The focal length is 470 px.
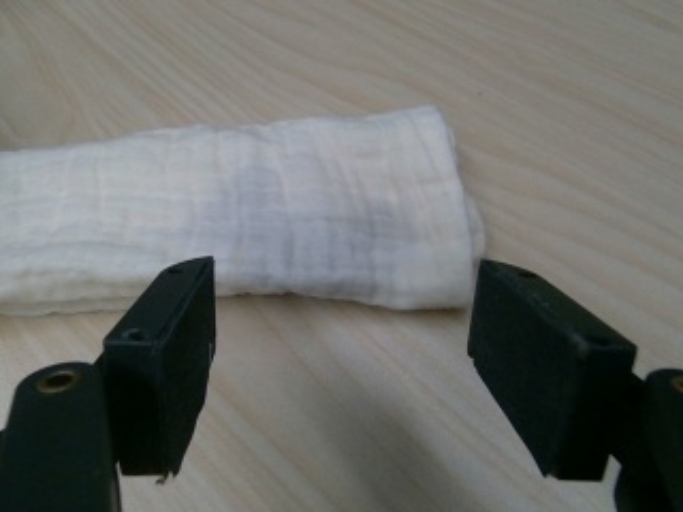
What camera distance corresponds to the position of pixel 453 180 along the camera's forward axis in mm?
183

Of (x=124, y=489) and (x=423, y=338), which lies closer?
(x=124, y=489)

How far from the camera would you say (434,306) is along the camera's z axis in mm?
159

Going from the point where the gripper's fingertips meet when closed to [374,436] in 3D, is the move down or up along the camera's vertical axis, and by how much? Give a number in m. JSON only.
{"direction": "down", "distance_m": 0.047}

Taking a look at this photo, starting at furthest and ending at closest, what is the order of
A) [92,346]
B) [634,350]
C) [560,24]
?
[560,24] → [92,346] → [634,350]

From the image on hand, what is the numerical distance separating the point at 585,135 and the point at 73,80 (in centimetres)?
23.4

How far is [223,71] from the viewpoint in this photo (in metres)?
0.218

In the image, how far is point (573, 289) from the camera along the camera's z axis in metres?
0.164

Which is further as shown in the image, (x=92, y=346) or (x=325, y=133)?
(x=325, y=133)

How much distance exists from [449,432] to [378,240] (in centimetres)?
6.8

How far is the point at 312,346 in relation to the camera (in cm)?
15.1

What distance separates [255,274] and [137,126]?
0.314ft

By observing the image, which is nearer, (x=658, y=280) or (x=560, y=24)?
(x=658, y=280)

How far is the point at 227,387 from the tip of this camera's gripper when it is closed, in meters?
0.058

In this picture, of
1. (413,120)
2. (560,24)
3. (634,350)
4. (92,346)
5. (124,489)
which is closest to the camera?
(634,350)

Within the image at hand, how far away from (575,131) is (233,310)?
15.6 cm

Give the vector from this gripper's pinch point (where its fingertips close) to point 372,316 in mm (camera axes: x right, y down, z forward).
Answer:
(12, 14, 44)

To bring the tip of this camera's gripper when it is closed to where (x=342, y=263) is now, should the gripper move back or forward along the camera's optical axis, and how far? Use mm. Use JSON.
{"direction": "forward", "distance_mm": 54}

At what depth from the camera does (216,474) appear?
0.131 metres

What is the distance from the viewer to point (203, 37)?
0.231 meters

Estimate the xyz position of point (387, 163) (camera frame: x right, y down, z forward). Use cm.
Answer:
(1.8, -3.7, 18.7)

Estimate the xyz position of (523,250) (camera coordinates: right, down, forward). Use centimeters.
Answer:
(6.4, -0.2, 17.1)

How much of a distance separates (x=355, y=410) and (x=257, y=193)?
0.287ft

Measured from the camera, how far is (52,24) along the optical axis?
23.8 cm

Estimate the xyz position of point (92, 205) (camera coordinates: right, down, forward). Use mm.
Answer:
(-98, -20, 174)

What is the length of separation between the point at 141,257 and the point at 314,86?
11.0cm

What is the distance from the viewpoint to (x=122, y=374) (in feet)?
0.212
